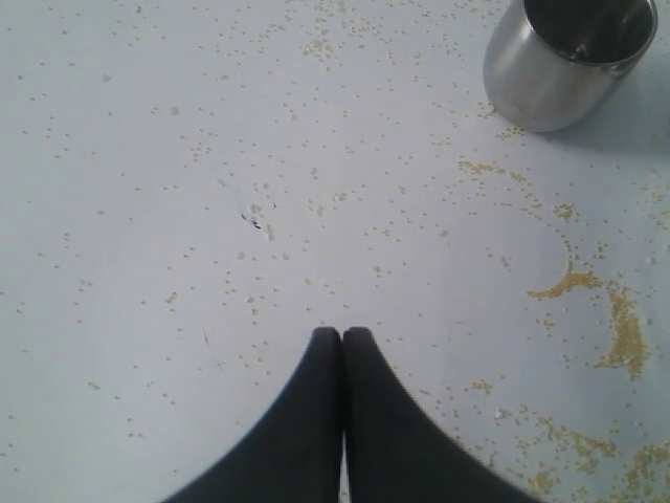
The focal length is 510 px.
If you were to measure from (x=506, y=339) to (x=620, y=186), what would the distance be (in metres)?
0.12

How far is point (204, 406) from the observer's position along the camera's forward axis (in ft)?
0.86

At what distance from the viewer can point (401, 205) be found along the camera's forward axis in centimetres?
29.9

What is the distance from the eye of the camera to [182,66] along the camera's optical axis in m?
0.33

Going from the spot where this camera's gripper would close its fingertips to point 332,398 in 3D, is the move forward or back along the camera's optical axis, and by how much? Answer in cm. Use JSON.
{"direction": "back", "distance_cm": 3.4}

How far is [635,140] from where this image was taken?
1.032ft

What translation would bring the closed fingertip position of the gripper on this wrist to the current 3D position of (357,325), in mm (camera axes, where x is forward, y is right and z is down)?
(157, 11, 20)

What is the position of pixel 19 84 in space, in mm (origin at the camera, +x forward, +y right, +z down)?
(320, -193, -89)

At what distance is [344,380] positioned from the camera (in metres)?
0.09

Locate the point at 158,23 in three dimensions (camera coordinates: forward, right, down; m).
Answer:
(0.336, -0.113, -0.132)

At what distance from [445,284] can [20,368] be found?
0.23 m

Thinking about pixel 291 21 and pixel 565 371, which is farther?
pixel 291 21

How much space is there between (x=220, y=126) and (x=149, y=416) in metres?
0.17

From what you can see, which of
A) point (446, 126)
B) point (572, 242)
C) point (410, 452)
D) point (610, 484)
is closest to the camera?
point (410, 452)

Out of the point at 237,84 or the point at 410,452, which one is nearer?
the point at 410,452

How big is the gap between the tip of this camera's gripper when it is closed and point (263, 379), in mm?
160

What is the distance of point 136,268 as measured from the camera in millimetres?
285

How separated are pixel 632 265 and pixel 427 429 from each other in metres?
0.26

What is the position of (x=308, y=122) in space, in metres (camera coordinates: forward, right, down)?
(0.315, -0.016, -0.065)

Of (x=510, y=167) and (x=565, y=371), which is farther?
(x=510, y=167)

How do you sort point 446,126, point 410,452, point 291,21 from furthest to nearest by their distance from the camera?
point 291,21 → point 446,126 → point 410,452

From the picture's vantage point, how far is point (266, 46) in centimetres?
33.2

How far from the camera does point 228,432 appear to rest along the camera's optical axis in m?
0.26

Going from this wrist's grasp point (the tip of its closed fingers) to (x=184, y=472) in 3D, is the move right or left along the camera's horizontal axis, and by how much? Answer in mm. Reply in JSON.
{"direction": "left", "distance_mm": 74}

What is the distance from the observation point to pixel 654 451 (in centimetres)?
26.1

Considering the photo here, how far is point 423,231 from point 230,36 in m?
0.18

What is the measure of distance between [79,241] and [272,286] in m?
0.11
